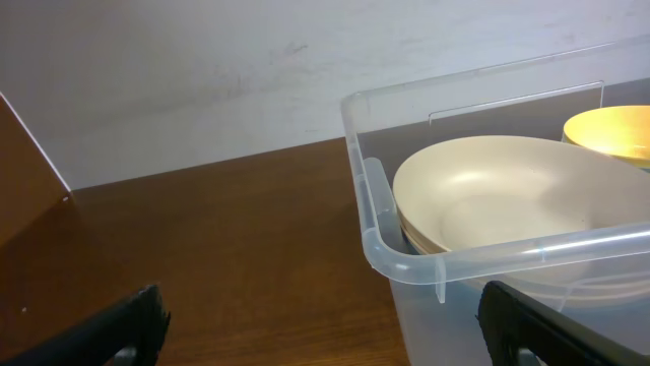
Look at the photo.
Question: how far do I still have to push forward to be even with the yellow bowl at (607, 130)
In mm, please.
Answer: 284 mm

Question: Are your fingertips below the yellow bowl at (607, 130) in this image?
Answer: Yes

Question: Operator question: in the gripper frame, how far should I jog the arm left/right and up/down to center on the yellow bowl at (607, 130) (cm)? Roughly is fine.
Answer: Right by 31 cm, then down by 4 cm

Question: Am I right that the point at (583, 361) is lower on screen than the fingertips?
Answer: Yes

